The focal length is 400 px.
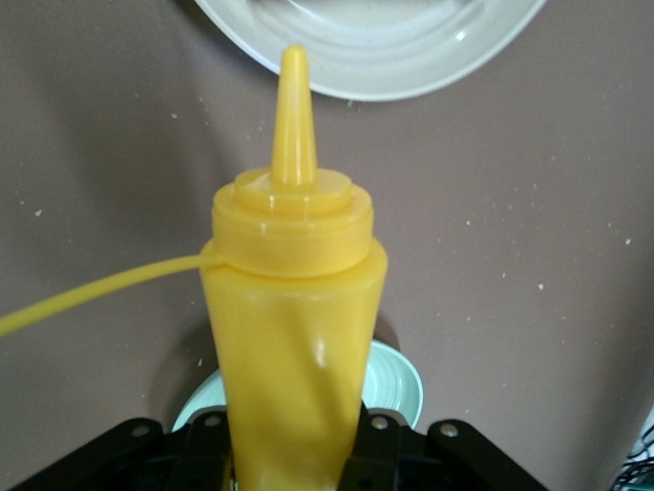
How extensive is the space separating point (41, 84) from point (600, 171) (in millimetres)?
351

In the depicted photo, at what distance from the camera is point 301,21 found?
0.605 feet

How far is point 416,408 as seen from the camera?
1.079 ft

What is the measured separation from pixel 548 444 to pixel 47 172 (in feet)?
1.951

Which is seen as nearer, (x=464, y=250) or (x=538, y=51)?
(x=538, y=51)

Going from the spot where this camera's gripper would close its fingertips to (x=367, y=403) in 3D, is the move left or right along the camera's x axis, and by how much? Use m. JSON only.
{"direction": "right", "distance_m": 0.023}

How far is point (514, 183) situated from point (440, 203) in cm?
5.7

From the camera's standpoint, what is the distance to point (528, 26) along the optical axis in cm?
22.2

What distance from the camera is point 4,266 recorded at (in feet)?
0.678

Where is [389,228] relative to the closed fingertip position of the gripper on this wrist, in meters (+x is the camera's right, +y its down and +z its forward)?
(0.051, -0.072, 0.101)

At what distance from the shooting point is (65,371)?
0.248 metres

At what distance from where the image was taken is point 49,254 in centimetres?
21.0

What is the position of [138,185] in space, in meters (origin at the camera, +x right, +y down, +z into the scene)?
(-0.100, -0.032, 0.206)

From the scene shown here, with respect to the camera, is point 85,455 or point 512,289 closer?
point 85,455

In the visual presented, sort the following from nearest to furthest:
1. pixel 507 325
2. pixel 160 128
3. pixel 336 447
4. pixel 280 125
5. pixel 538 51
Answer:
pixel 280 125, pixel 336 447, pixel 160 128, pixel 538 51, pixel 507 325

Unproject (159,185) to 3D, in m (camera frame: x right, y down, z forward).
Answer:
(-0.090, -0.033, 0.209)

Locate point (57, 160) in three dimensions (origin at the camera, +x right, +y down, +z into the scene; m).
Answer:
(-0.131, -0.042, 0.189)

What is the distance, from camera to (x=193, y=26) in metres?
0.178

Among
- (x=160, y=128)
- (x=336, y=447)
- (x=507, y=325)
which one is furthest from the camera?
(x=507, y=325)

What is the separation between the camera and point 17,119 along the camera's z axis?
0.177 meters

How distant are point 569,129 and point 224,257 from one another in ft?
0.890

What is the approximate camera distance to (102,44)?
172 mm

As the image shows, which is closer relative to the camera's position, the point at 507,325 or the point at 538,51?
the point at 538,51

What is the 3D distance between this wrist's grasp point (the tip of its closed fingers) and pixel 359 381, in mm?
68

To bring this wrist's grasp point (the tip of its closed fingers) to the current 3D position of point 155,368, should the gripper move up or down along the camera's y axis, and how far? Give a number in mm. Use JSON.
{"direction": "down", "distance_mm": 22}

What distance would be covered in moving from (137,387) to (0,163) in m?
0.161

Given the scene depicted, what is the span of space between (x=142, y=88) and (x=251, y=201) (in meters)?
0.140
